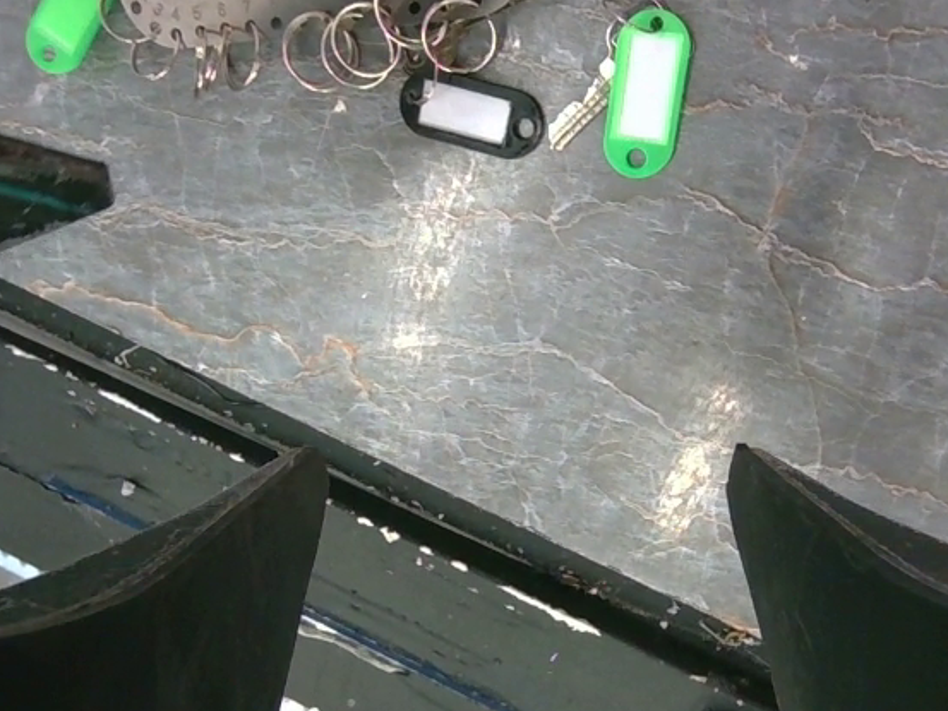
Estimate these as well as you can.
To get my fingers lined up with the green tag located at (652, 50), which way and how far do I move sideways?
3.8 cm right
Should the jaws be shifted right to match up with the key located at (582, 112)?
yes
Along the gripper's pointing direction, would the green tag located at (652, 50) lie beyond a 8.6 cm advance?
yes
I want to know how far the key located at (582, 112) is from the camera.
about 23.5 cm
